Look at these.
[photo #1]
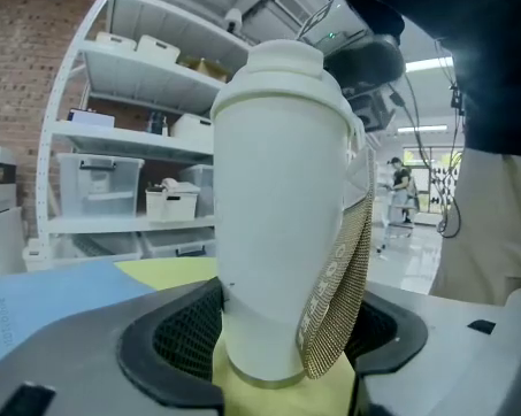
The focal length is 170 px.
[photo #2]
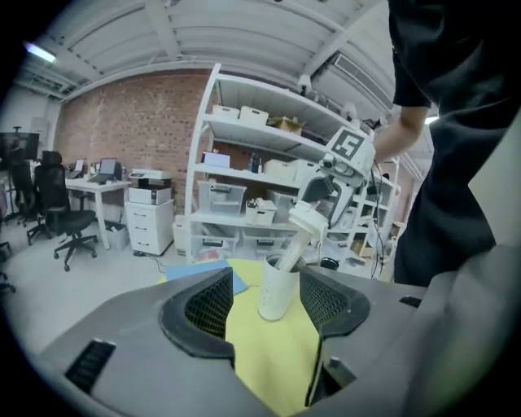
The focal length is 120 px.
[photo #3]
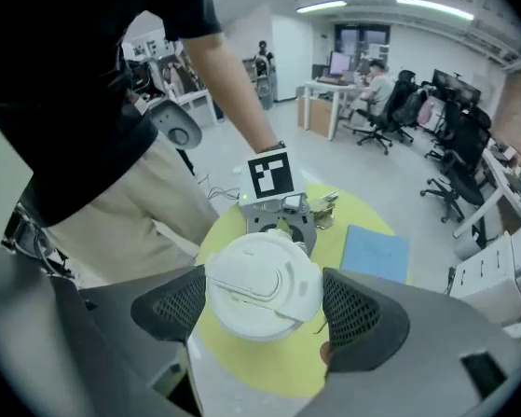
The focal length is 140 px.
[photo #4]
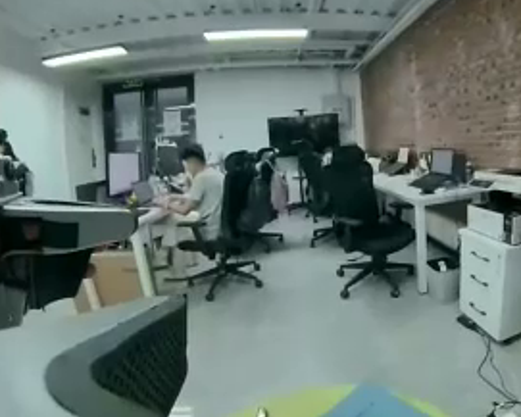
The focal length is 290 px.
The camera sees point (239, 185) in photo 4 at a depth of 2.468 meters.
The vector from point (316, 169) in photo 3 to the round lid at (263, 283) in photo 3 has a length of 1.645 meters.
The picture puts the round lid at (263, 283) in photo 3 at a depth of 0.091 meters.
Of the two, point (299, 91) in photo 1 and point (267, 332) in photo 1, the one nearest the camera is point (299, 91) in photo 1.
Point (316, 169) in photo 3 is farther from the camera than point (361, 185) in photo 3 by 0.243 meters.
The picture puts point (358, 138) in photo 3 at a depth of 1.841 meters.
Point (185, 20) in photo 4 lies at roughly 3.437 meters from the camera.
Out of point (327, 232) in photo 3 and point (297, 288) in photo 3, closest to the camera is point (297, 288) in photo 3.
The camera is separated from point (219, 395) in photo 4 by 1.501 meters.
